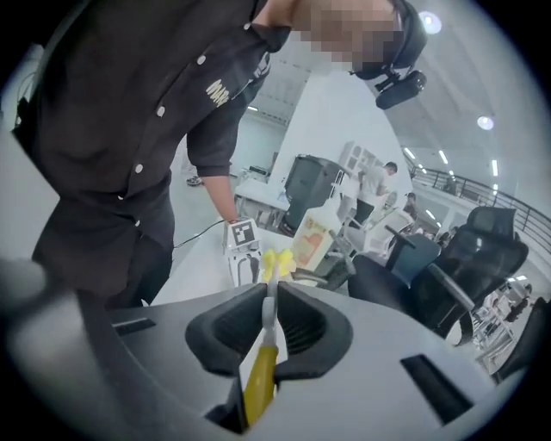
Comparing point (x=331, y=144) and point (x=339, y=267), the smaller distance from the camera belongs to point (x=339, y=267).
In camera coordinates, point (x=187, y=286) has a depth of 0.9 feet.
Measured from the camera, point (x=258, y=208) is 3.9 feet away.
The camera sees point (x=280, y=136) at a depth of 12.6 feet.
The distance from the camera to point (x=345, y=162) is 7.8 feet.
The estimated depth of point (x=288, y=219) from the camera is 5.6 feet.
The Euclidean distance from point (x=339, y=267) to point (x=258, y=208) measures 3.3 feet.
